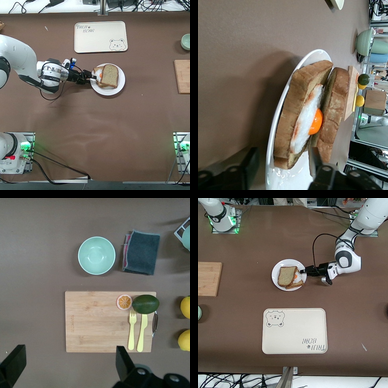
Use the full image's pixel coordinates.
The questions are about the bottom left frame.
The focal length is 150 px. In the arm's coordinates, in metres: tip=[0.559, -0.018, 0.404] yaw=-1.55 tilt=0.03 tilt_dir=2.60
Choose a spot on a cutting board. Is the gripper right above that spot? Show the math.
Cutting board: at (109, 320)
Going straight down, the gripper lands at: (80, 294)
Error right in the image ≈ 0.106 m
Error up in the image ≈ -0.101 m
Image right, in the arm's axes = (cos(yaw), sin(yaw)) = (cos(-1.55), sin(-1.55)) = (0.021, -1.000)
Image up, in the arm's axes = (-sin(yaw), cos(yaw)) = (1.000, 0.021)
Move = error right · image right + error up · image up = 0.106 · (0.021, -1.000) + (-0.101) · (1.000, 0.021) = (-0.099, -0.108) m
New position = tip + move = (0.559, -0.018) + (-0.099, -0.108) = (0.460, -0.126) m
Distance to move = √((-0.099)² + (-0.108)²) = 0.147 m
Lined up (within 0.02 m)? 0.147 ≥ 0.02, so no
